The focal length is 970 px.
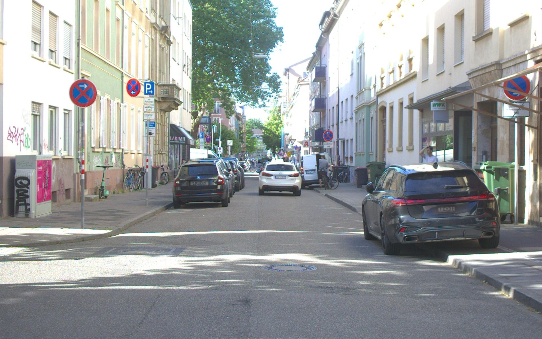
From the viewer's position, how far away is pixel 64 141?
93.4ft

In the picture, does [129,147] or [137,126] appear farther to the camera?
[137,126]

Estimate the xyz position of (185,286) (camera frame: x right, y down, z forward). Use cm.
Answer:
(-96, 138, 1118)

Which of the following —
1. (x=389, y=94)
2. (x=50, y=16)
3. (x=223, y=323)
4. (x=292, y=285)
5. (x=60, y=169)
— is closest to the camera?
(x=223, y=323)

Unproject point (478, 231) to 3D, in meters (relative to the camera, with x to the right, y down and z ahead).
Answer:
(3.20, 0.99, 14.79)

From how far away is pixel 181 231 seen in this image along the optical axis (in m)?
19.8

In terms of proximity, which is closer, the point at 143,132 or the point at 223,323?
the point at 223,323

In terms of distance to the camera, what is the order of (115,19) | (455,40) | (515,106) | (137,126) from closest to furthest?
(515,106) < (455,40) < (115,19) < (137,126)

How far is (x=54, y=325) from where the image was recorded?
8642mm

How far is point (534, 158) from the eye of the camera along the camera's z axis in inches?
809

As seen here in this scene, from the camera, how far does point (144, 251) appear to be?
49.0 ft

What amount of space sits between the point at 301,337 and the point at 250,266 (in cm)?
515

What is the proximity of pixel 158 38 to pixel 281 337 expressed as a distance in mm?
43340

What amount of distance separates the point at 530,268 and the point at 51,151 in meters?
16.6

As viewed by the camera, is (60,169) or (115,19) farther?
(115,19)

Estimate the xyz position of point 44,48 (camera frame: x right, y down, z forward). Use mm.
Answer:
(-6116, -3177, 26280)

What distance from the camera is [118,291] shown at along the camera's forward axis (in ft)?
35.1

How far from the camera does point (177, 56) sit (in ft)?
196

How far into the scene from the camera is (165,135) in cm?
5302

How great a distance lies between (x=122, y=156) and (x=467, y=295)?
2890 centimetres

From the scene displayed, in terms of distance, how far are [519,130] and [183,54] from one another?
44646 millimetres

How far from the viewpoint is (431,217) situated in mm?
14817

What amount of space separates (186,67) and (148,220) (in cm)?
4261
